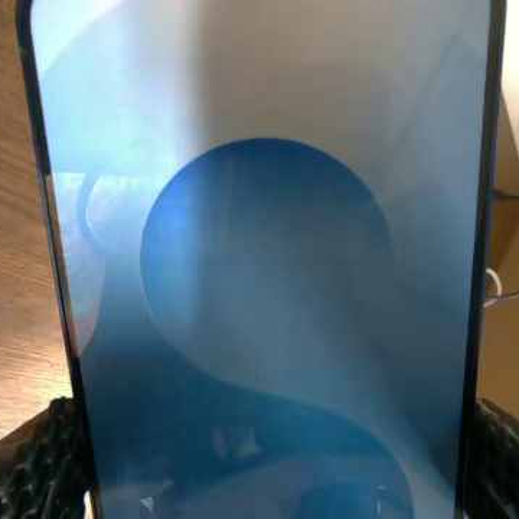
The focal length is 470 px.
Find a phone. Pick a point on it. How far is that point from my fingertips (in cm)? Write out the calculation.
Where the fingertips would meet: at (274, 426), depth ≈ 9.5 cm
Phone: at (264, 130), depth ≈ 7.8 cm
Ahead = object depth − fingertip depth = 7.8 − 9.5 = -1.7 cm
Right of the fingertips ≈ -0.2 cm
Down from the fingertips ≈ -5.5 cm
Distance = √(ahead² + right² + down²) = √((-1.7)² + (-0.2)² + (-5.5)²) = 5.8 cm
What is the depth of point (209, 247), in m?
0.083
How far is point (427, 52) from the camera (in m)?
0.075
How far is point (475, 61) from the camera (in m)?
0.075
